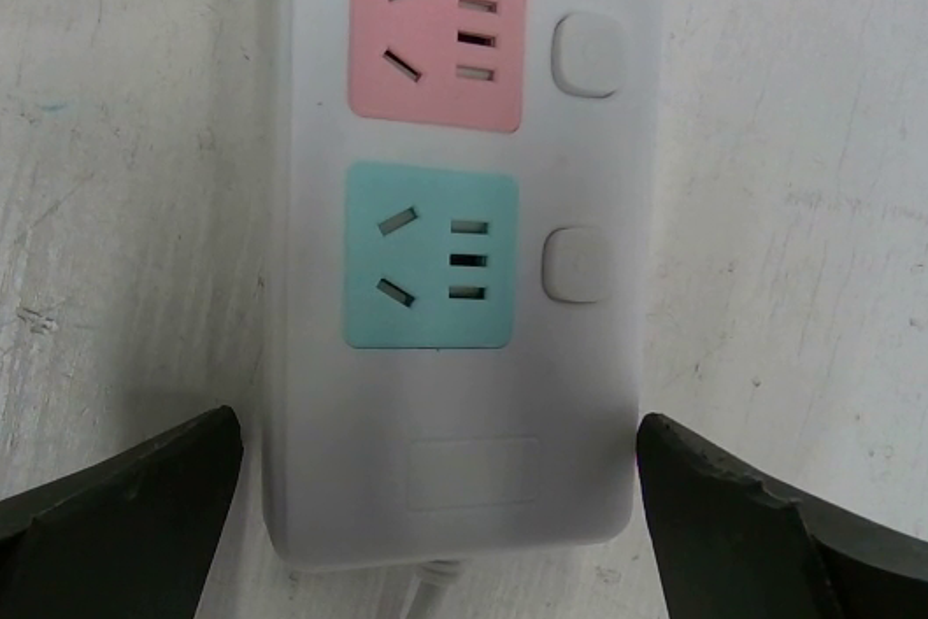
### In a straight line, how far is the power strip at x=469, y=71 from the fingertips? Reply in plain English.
Straight-line range from the fingertips to the power strip at x=469, y=71: 0.073m.

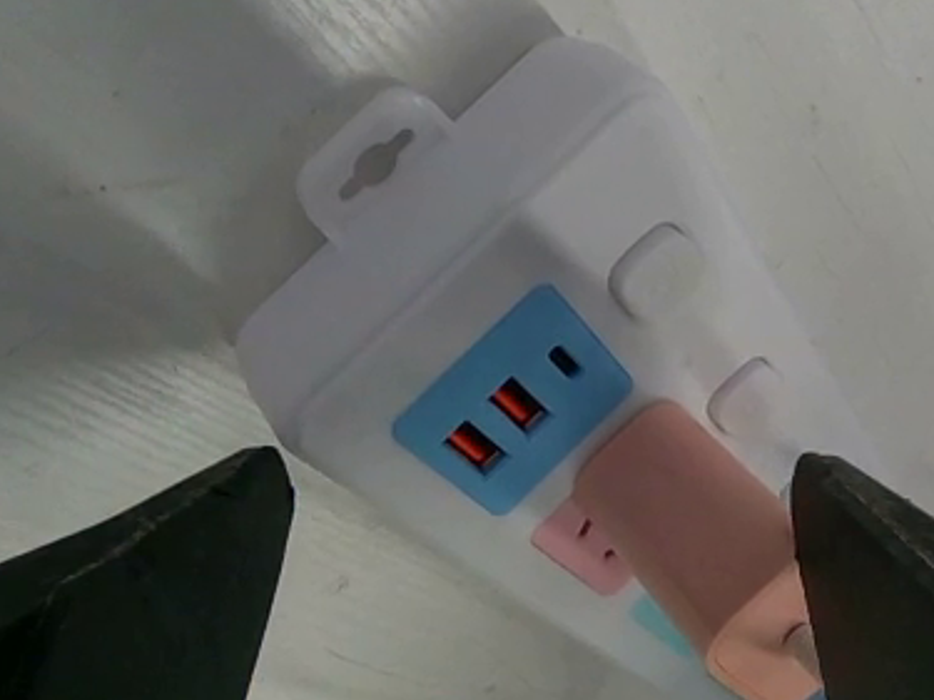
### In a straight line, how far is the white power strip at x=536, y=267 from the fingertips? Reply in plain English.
Straight-line range from the fingertips to the white power strip at x=536, y=267: 0.032m.

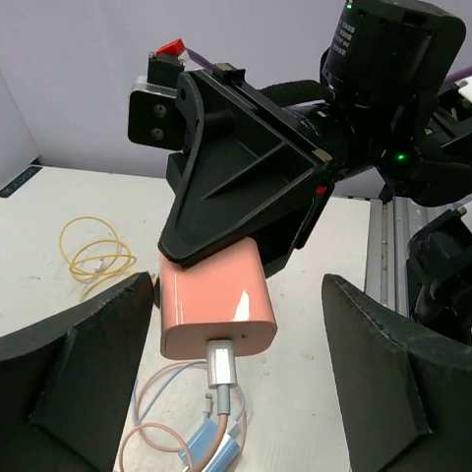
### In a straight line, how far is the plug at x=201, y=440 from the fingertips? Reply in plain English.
Straight-line range from the fingertips to the plug at x=201, y=440: 0.284m.

